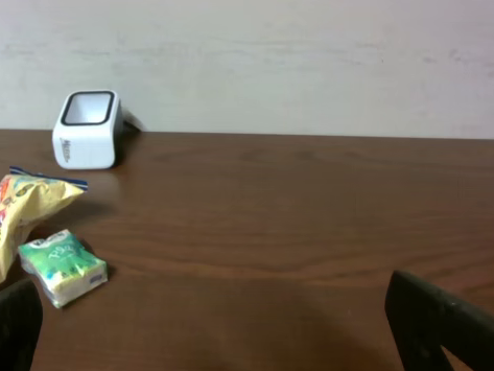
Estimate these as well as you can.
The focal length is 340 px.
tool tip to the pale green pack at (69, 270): 23.1 centimeters
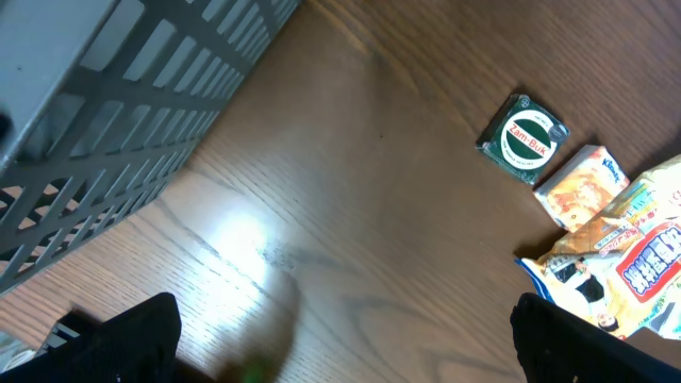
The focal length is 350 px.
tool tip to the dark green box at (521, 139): 30.0 centimeters
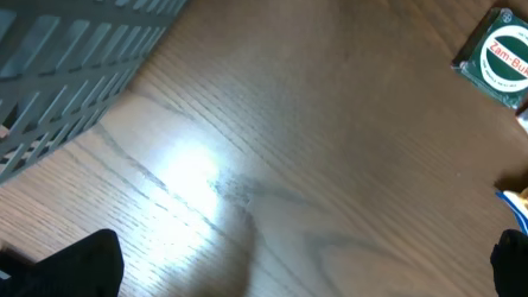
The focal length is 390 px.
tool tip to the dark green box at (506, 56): 30.2 centimeters
